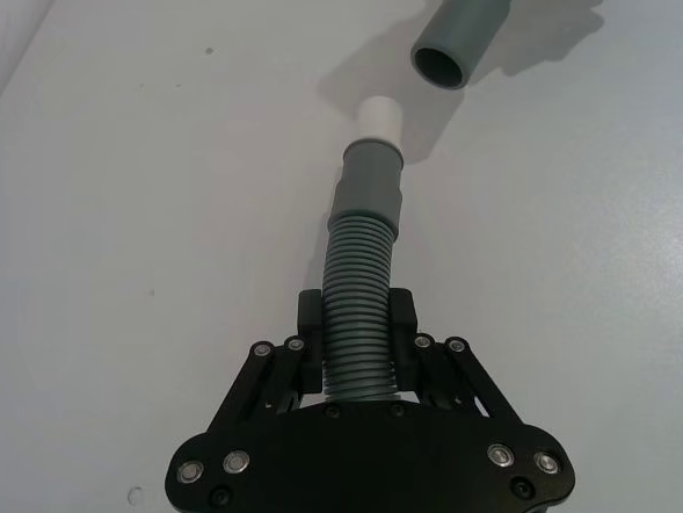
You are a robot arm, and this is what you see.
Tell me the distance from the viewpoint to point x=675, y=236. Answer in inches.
6.8
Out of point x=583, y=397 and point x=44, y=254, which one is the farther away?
point x=44, y=254
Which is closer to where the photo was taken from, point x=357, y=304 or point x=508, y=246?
point x=357, y=304
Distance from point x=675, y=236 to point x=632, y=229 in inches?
0.6
